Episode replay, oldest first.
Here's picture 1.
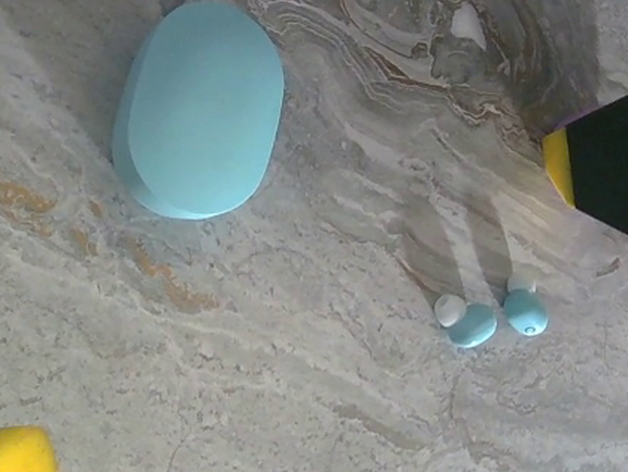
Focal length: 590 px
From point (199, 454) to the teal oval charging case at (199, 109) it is 4.0 inches.
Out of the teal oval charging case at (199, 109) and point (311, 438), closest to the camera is the teal oval charging case at (199, 109).
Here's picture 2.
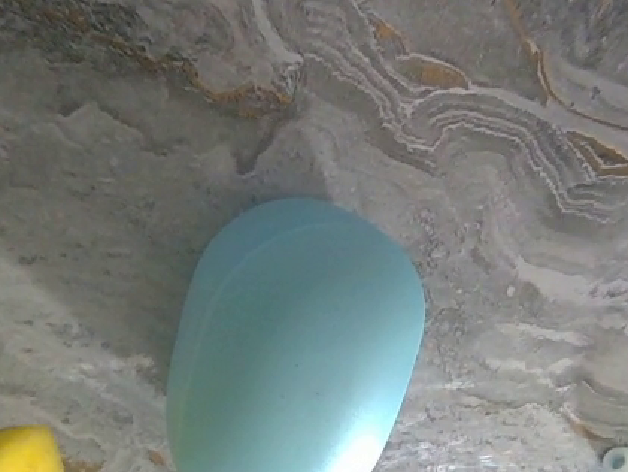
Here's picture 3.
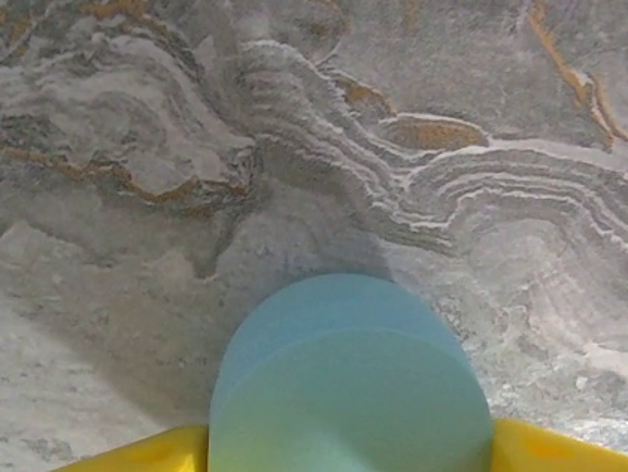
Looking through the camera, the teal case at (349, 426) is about 3.0 inches away.
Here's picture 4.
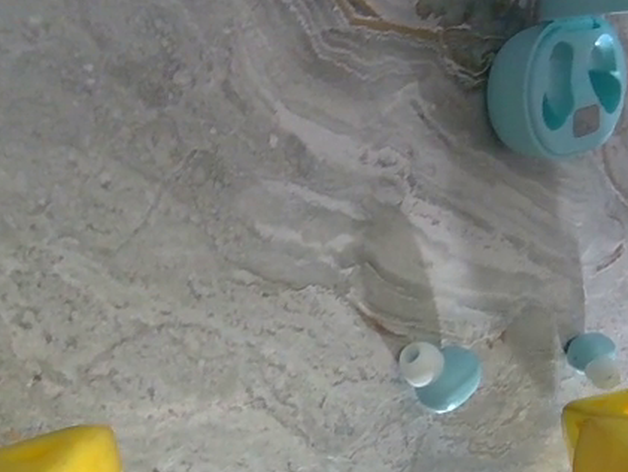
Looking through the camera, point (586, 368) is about 9.0 inches away.
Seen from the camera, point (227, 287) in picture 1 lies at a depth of 7.3 inches.
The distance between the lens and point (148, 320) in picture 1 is 6.7 inches.
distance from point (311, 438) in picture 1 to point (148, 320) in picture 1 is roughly 2.8 inches
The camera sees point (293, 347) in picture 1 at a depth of 7.7 inches.
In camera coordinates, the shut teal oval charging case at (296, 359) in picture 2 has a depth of 3.7 inches.
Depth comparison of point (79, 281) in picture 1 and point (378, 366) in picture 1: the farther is point (378, 366) in picture 1.
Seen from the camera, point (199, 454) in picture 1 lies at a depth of 7.0 inches.
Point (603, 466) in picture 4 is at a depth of 3.2 inches.
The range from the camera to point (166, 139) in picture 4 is 4.5 inches.
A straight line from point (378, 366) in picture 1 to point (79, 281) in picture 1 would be 4.3 inches long.
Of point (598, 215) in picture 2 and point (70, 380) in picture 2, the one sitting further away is point (598, 215) in picture 2.
